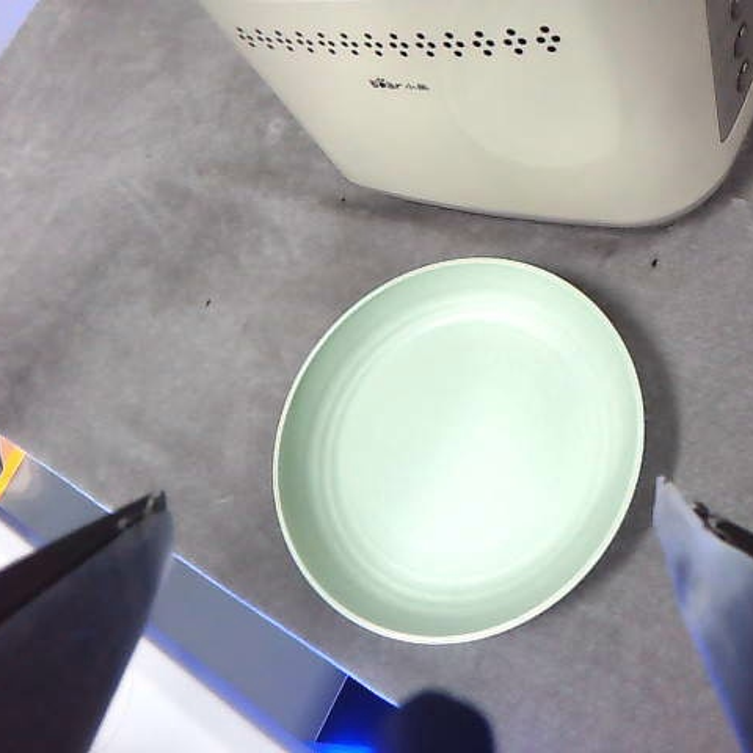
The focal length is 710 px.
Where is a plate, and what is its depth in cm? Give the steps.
Pixel: (460, 452)
Edge pixels: (317, 593), (599, 311)
Apparent size = √((599 - 317)² + (593 - 311)²) = 399 px
True size ≈ 19.8 cm
Depth = focal length × true size / apparent size = 710 × 19.8 / 399 = 35.2 cm
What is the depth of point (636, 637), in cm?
31.1
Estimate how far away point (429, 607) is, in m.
0.34
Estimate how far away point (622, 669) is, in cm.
30.9
